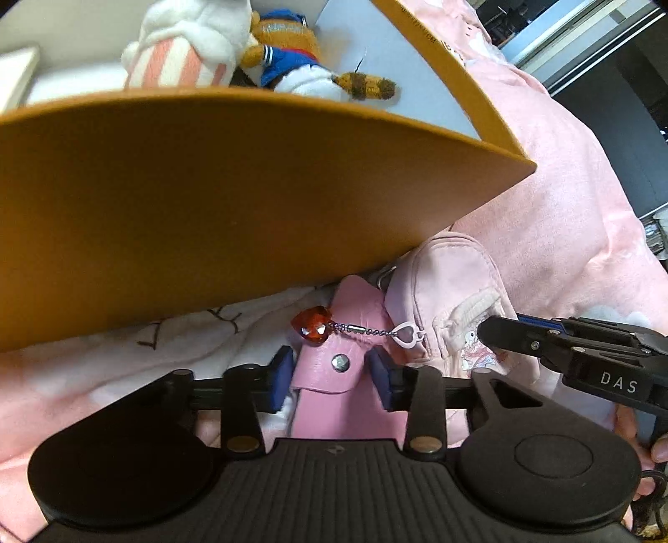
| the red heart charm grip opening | 1.8 centimeters |
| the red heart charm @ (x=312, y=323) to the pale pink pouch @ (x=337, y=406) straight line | 3.9 centimeters |
